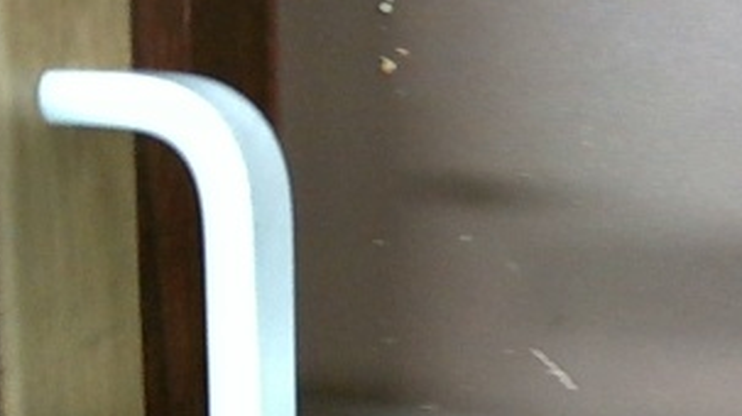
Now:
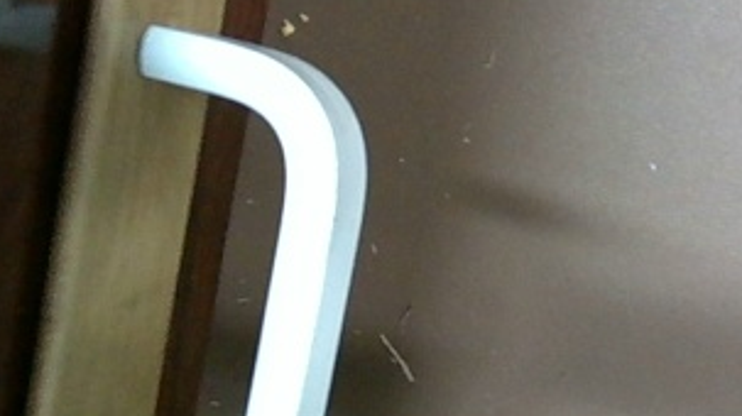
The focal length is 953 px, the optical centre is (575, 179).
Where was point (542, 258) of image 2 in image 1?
[684, 246]
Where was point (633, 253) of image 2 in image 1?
out of view
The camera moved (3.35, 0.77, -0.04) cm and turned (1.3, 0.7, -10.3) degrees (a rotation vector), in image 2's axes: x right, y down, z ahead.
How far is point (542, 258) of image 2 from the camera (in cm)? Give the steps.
In image 1: (684, 246)
Lens distortion: small
Without the rotation = (684, 246) rotated by (-1.3, -0.7, 10.3) degrees = (657, 285)
Disparity in x = 657 - 542 = 115 px
Pixels from centre = 657 - 575 = 82 px
Depth = (focal length × move right - pixels from centre × move ahead) / disparity = (953 × 3.35 - 82 × (-0.04)) / 115 = (3192.55 - (-3.28)) / 115 = 3195.83 / 115 = 27.8 cm
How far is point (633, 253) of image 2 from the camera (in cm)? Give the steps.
In image 1: out of view, so can't triangulate
Depth by eye ≈ 27.2 cm
